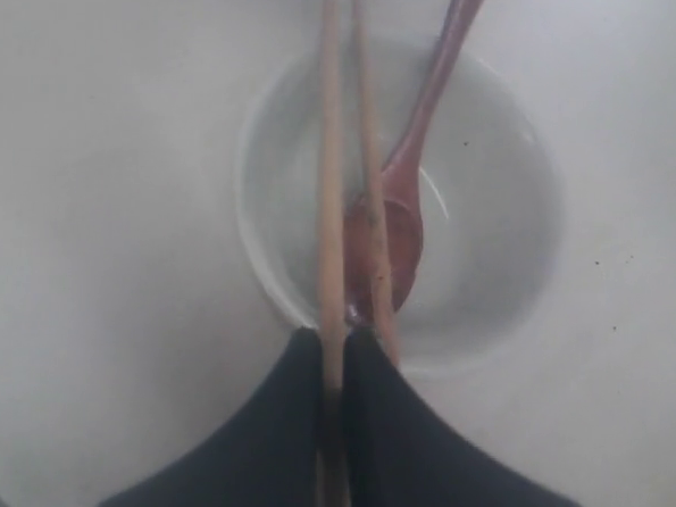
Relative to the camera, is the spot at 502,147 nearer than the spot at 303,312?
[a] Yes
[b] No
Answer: b
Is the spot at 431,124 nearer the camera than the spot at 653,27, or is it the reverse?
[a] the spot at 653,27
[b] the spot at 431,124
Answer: b
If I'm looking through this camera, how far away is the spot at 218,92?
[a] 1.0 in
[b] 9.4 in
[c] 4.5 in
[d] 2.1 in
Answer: b
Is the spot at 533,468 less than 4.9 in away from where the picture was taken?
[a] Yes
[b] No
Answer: b
